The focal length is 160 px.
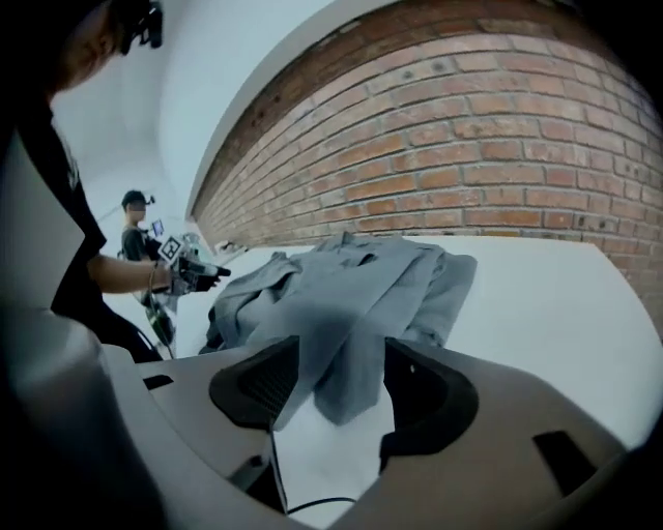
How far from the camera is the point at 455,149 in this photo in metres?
0.291

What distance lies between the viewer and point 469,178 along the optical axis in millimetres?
310

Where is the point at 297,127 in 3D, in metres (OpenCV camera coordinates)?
(-0.156, -0.504, 0.457)

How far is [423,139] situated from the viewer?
0.318m

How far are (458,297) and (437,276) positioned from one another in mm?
52

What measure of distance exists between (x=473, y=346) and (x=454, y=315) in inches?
1.78

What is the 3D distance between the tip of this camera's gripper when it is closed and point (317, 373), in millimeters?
40

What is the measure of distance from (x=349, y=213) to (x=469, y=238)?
397mm

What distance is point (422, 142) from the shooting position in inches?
12.74

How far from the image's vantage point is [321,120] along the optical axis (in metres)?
0.408

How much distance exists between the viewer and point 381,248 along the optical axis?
1.211 ft

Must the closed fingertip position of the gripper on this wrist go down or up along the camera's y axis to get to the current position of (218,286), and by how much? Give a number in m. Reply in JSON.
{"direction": "down", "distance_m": 0.046}

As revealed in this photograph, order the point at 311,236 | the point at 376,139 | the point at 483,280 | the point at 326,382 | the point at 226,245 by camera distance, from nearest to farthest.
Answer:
the point at 326,382 → the point at 483,280 → the point at 376,139 → the point at 311,236 → the point at 226,245

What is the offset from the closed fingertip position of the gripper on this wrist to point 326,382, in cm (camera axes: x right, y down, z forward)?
(-0.4, 4.7, 0.7)

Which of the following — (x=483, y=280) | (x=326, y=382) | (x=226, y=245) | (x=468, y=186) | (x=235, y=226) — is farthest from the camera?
(x=226, y=245)

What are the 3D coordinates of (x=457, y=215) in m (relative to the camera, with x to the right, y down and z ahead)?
(0.337, -0.141, 0.379)

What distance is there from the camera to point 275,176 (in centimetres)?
64.1

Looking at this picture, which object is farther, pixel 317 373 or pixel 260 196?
pixel 260 196

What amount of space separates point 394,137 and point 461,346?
1.623ft

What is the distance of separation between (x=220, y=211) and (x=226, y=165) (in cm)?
54.0

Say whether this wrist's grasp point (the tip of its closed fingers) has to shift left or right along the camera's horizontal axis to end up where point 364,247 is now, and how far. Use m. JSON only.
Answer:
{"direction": "right", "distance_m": 0.077}

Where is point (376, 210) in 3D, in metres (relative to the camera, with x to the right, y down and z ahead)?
(0.123, -0.182, 0.506)

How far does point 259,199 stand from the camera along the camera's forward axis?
2.568 feet

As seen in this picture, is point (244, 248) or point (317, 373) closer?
point (317, 373)

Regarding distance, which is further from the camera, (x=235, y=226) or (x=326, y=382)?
(x=235, y=226)

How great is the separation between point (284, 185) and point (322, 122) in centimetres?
32.4

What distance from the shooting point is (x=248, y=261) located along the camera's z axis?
792mm
